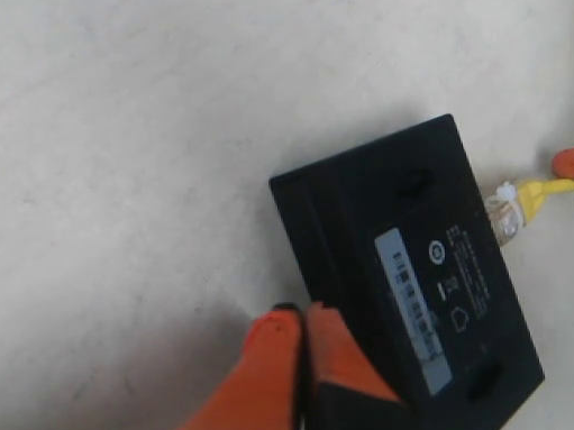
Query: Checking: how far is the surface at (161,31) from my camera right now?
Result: The distance from the camera to the surface at (161,31) is 0.128 m.
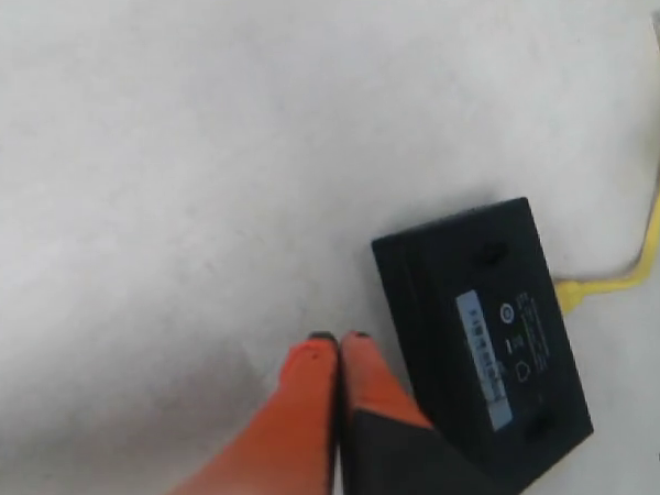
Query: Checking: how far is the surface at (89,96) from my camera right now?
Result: The distance from the camera to the surface at (89,96) is 0.129 m.
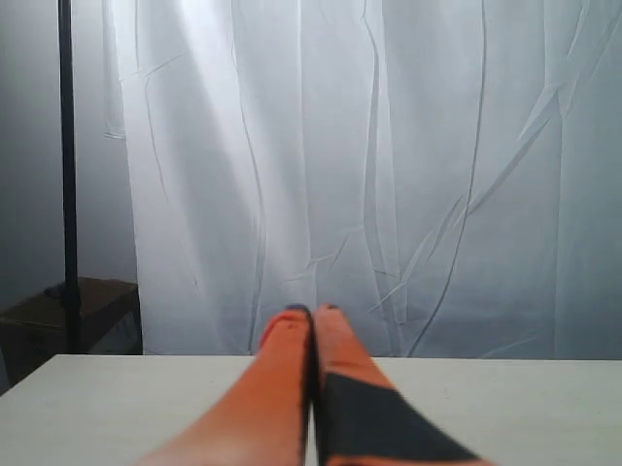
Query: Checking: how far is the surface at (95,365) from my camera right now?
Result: The distance from the camera to the surface at (95,365) is 0.665 m.
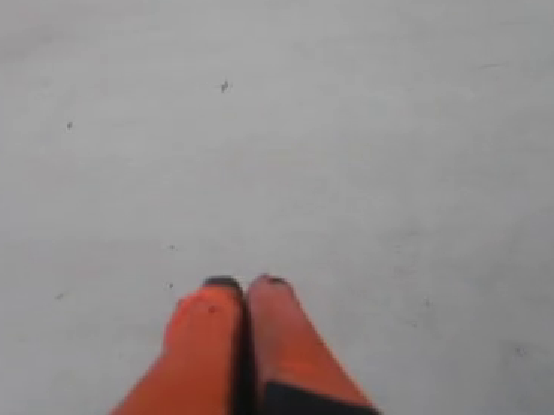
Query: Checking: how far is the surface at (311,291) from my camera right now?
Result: The distance from the camera to the surface at (311,291) is 0.357 m.
